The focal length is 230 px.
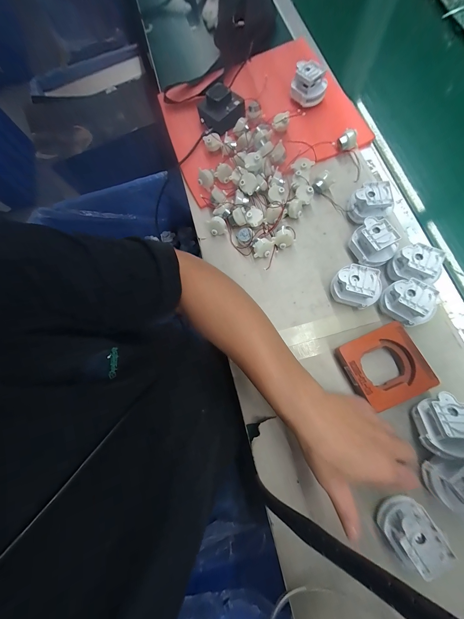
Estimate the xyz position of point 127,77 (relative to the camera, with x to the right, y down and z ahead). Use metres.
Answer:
(-0.431, -0.949, 0.957)

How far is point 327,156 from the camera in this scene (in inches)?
18.29

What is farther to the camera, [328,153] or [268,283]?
[328,153]

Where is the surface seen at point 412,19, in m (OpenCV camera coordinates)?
(0.544, -0.876, 0.704)

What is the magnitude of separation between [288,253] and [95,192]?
669 millimetres

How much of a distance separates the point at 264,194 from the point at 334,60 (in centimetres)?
111.8

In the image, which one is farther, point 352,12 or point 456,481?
point 352,12

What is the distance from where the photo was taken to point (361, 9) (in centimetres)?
90.8

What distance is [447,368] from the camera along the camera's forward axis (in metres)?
0.35

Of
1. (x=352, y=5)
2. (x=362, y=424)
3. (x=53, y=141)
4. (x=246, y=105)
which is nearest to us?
(x=362, y=424)

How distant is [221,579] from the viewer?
0.65m

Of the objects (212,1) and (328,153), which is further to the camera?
(212,1)

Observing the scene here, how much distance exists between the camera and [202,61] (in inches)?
31.72

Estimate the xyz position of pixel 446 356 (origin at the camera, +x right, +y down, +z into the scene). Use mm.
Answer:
(329, 71, 357)

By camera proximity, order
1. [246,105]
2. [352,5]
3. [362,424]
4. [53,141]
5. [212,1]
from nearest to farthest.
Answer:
[362,424], [246,105], [212,1], [53,141], [352,5]

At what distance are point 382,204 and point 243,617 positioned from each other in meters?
0.84

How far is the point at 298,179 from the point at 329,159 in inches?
3.80

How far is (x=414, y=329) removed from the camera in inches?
14.61

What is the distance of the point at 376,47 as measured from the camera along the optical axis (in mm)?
1022

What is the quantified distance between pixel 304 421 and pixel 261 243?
28.2cm

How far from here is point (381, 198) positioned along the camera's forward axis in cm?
37.9

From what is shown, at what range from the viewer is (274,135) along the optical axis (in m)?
0.47

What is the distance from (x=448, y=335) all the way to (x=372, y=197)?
249 mm
